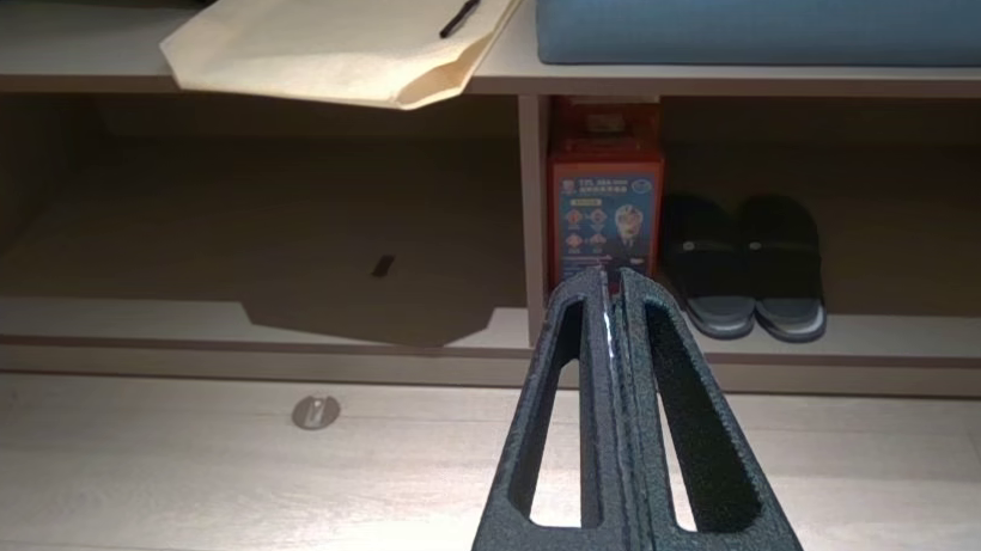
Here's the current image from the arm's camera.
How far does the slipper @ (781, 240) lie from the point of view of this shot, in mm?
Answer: Approximately 1042 millimeters
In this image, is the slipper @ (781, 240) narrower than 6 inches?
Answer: Yes
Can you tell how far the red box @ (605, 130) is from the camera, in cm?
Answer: Approximately 95.4 centimeters
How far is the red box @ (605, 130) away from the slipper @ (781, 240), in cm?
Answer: Approximately 28.8 centimeters
